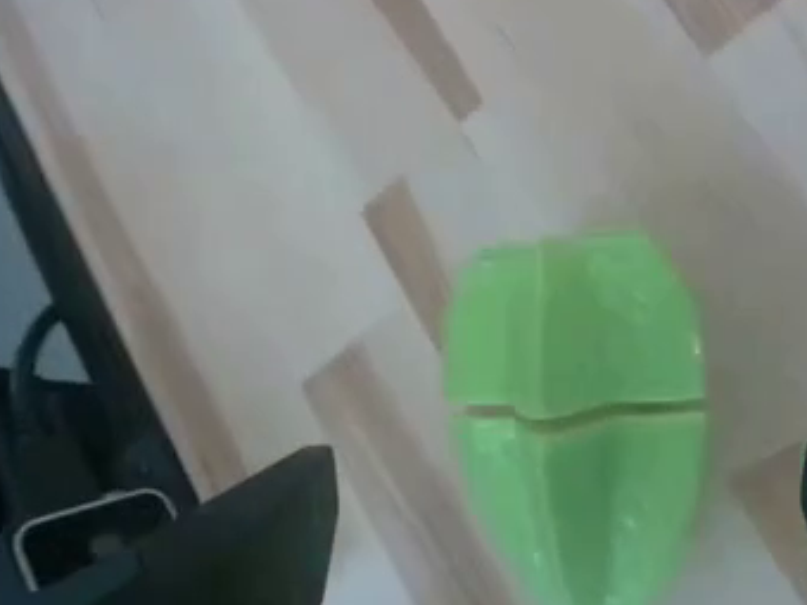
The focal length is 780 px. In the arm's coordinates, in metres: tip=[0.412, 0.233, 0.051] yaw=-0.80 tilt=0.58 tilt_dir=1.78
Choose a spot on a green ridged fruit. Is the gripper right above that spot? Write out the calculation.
Green ridged fruit: pixel (582, 430)
Where the gripper would land: (639, 437)
Error right in the picture ≈ -0.009 m
Error up in the picture ≈ 0.001 m
Picture right, in the arm's axes = (cos(yaw), sin(yaw)) = (cos(-0.80), sin(-0.80)) = (0.697, -0.717)
Picture up, in the arm's axes = (-sin(yaw), cos(yaw)) = (0.717, 0.697)
Move = error right × picture right + error up × picture up = -0.009 × (0.697, -0.717) + 0.001 × (0.717, 0.697) = (-0.006, 0.007) m
Goal = tip + move = (0.412, 0.233) + (-0.006, 0.007) = (0.406, 0.240) m
Length of the move = √((-0.006)² + 0.007²) = 0.009 m
Lined up (within 0.02 m)? 0.009 < 0.02, so yes
